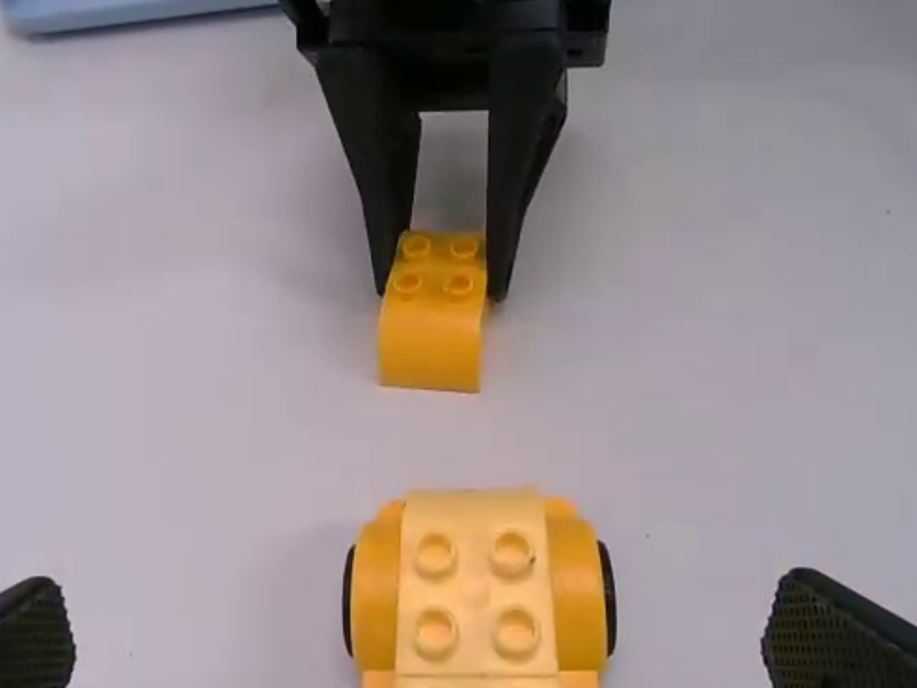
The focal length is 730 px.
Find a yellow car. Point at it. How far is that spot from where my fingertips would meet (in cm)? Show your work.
Where the fingertips would meet: at (420, 614), depth ≈ 9.5 cm
Yellow car: at (476, 614), depth ≈ 14.5 cm
Ahead = object depth - fingertip depth = 14.5 - 9.5 = 5.0 cm
Right of the fingertips ≈ 1.1 cm
Down from the fingertips ≈ 1.8 cm
Distance = √(ahead² + right² + down²) = √(5.0² + 1.1² + 1.8²) = 5.4 cm
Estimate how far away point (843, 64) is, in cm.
32.3
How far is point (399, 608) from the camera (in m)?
0.148
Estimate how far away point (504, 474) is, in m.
0.208
